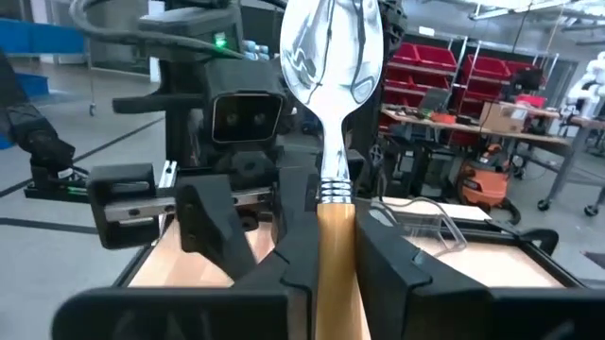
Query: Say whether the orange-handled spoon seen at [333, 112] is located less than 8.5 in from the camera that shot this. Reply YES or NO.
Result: YES
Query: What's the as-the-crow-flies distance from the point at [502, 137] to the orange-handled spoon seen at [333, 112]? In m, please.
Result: approximately 3.306 m
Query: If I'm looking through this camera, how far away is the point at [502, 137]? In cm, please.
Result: approximately 284.5 cm
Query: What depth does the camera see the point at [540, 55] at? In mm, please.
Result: approximately 4227 mm
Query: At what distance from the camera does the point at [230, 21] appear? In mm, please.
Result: approximately 232 mm
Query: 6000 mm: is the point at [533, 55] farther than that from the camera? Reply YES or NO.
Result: NO
